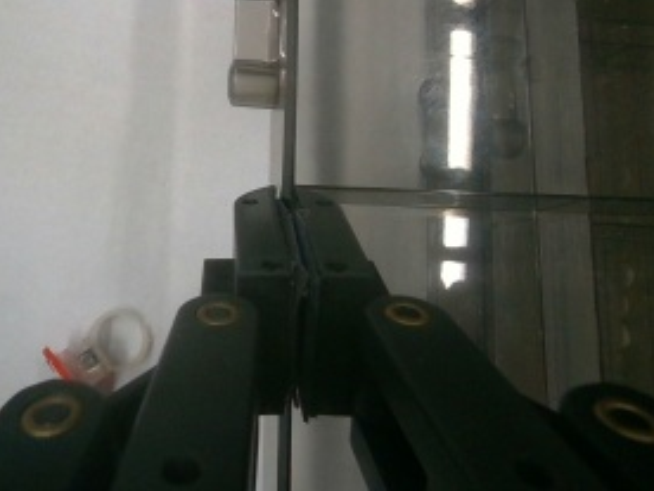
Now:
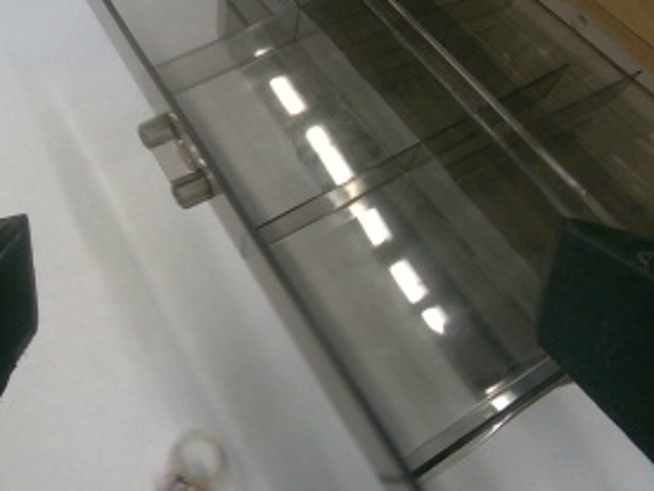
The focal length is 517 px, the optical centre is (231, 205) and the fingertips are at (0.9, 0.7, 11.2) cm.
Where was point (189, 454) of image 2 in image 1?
[118, 329]
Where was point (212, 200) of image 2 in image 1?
[270, 111]
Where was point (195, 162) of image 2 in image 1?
[277, 50]
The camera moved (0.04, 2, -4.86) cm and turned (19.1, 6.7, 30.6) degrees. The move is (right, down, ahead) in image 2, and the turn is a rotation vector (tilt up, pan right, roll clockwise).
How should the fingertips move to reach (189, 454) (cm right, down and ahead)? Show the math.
Same point in image 1: (118, 329)
Lens distortion: small
Without the rotation = (118, 329) rotated by (-19.1, -6.7, -30.6) degrees = (177, 604)
Parallax in y = 604 - 454 = 150 px
Pixels from centre = 604 - 205 = 399 px
Depth = (focal length × move down - pixels from centre × move ahead) / parallax = (517 × 2 - 399 × (-4.86)) / 150 = (1034 - (-1939.14)) / 150 = 2973.14 / 150 = 19.8 cm
Right of the camera = (x - centre x) × depth / focal length = (189 - 231) × 19.8 / 517 = -1.6 cm
Down from the camera = (y - centre y) × depth / focal length = (454 - 205) × 19.8 / 517 = 9.5 cm
From the fingertips = (right, down, depth) - fingertips = (-1.6, 9.5, 19.8) - (0.9, 0.7, 11.2) = (-2.5, 8.8, 8.6) cm
Would the fingertips close on that exact spot? no
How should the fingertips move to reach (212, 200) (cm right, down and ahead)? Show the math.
Same point in image 1: (270, 111)
Lens distortion: small
Without the rotation = (270, 111) rotated by (-19.1, -6.7, -30.6) degrees = (204, 286)
Parallax in y = 286 - 200 = 86 px
Pixels from centre = 286 - 205 = 81 px
Depth = (focal length × move down - pixels from centre × move ahead) / parallax = (517 × 2 - 81 × (-4.86)) / 86 = (1034 - (-393.66)) / 86 = 1427.66 / 86 = 16.6 cm
Right of the camera = (x - centre x) × depth / focal length = (212 - 231) × 16.6 / 517 = -0.6 cm
Down from the camera = (y - centre y) × depth / focal length = (200 - 205) × 16.6 / 517 = -0.2 cm
From the fingertips = (right, down, depth) - fingertips = (-0.6, -0.2, 16.6) - (0.9, 0.7, 11.2) = (-1.5, -0.9, 5.4) cm
Would the fingertips close on that exact spot? no
